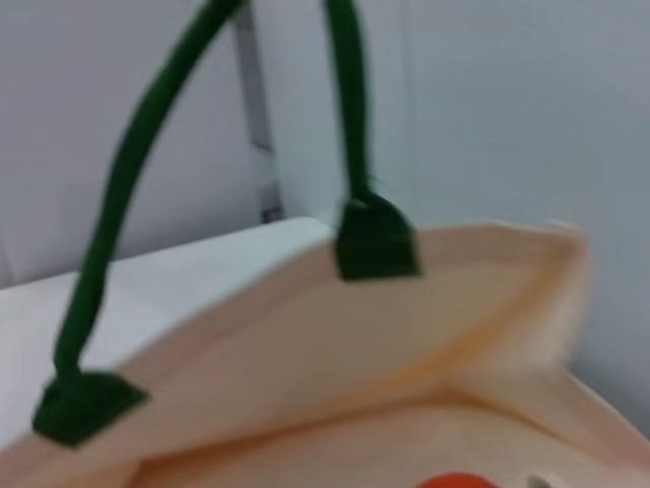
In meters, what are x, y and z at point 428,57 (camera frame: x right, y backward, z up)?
(0.083, -0.537, 0.163)

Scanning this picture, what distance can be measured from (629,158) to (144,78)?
581 millimetres

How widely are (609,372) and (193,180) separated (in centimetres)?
57.1

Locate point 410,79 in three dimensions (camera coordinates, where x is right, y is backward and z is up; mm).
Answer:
(72, -567, 152)

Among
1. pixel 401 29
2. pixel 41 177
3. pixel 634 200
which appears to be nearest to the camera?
pixel 634 200

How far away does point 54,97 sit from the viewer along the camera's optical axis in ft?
2.37

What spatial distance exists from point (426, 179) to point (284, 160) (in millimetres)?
316

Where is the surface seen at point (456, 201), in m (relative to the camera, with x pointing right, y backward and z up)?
(0.114, -0.564, 0.040)

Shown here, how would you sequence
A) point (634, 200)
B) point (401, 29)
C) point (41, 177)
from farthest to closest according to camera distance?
point (41, 177)
point (401, 29)
point (634, 200)

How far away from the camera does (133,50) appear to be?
74.8 centimetres

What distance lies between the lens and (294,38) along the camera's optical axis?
2.434 ft

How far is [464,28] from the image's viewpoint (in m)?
0.49

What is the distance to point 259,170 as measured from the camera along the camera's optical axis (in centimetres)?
88.4

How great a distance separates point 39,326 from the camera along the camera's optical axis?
0.65 meters

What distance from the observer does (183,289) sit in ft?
2.24

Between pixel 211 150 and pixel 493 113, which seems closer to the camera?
pixel 493 113

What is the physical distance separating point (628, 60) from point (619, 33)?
1.7cm

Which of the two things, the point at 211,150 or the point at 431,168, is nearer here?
the point at 431,168

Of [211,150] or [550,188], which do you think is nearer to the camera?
[550,188]

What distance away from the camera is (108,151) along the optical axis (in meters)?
0.77

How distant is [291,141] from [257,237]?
0.453ft

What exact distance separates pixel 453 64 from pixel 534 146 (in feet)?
0.34

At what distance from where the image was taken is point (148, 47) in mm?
756
